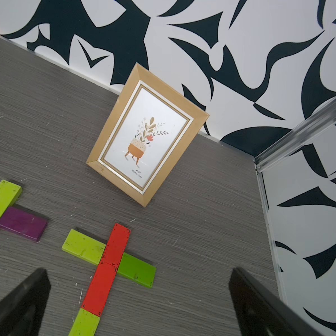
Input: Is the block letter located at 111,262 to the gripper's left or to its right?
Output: Left
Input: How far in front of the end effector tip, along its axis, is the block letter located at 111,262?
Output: Approx. 0.135 m
